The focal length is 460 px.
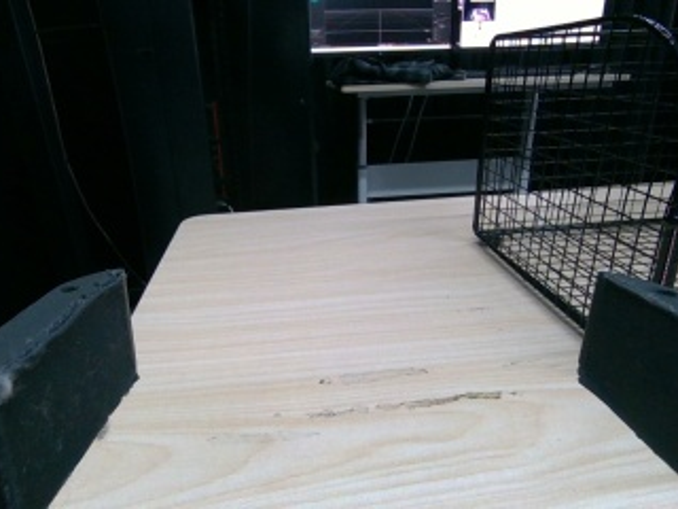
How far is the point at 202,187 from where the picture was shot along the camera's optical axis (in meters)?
1.526

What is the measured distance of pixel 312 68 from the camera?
1.570 meters

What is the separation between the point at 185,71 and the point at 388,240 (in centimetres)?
121.2

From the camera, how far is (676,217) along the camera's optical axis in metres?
0.228

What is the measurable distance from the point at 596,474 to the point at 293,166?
1.586 m

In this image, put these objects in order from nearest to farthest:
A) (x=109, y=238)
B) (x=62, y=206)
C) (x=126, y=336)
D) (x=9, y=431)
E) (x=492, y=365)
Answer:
(x=9, y=431) < (x=126, y=336) < (x=492, y=365) < (x=62, y=206) < (x=109, y=238)

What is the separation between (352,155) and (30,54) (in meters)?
1.257

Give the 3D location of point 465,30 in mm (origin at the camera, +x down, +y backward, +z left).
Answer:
(-882, -1834, -496)

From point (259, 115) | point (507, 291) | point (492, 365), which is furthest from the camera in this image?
point (259, 115)

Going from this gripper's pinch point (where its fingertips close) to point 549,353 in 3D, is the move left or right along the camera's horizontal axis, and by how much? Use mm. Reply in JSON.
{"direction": "right", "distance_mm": 112}

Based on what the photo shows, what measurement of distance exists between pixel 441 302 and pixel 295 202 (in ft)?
4.833

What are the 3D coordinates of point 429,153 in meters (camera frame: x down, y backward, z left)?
(-0.457, -2.110, -0.406)

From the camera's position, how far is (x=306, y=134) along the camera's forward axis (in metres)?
1.632

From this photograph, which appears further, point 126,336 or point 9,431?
point 126,336

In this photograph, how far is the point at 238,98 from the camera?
162.7 centimetres

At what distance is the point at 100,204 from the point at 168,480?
1382mm

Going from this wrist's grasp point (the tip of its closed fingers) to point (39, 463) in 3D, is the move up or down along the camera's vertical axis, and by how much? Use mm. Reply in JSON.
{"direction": "down", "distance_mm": 19}

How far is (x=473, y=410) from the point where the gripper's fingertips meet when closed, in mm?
136

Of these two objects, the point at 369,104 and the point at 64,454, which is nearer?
the point at 64,454

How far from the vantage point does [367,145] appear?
206.4 centimetres

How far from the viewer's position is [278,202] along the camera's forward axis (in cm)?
176.8

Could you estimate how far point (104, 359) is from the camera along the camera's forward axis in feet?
0.239

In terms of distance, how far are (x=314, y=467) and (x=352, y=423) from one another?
0.030 metres

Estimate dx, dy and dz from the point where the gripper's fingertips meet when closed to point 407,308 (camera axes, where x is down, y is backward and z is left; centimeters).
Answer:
(2.8, -19.5, -4.2)

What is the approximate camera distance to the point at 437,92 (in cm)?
155.6

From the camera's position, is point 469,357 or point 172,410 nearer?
point 172,410

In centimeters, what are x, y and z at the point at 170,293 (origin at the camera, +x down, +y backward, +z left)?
(2.9, -33.8, 12.6)
